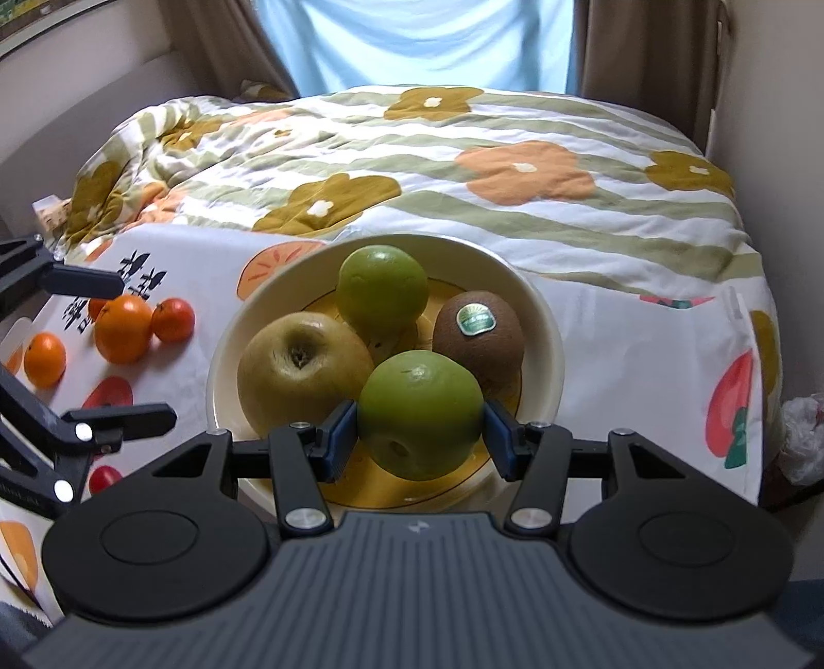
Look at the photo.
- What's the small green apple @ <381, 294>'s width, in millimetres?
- I'd say 56 millimetres.
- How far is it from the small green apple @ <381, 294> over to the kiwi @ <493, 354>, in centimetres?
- About 7.3 centimetres.
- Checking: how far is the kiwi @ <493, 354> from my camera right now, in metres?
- The camera is 0.188 metres from the kiwi @ <493, 354>.
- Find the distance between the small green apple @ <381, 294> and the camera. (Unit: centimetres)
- The depth is 21.8 centimetres.
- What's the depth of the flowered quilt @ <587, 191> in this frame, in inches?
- Roughly 25.8 inches from the viewpoint.
